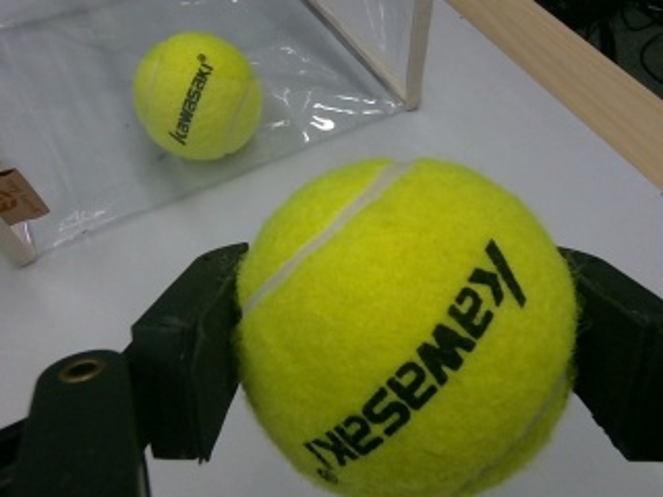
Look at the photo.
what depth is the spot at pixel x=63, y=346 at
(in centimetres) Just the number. 21.7
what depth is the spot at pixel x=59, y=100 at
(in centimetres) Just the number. 30.0
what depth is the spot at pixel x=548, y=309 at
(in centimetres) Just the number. 7.0
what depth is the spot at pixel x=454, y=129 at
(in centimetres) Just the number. 28.6
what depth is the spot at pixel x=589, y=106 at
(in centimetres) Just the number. 32.6
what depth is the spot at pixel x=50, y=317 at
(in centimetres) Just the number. 22.5
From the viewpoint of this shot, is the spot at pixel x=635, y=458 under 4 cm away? no
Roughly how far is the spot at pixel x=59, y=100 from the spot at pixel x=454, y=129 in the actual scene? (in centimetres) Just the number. 25.7
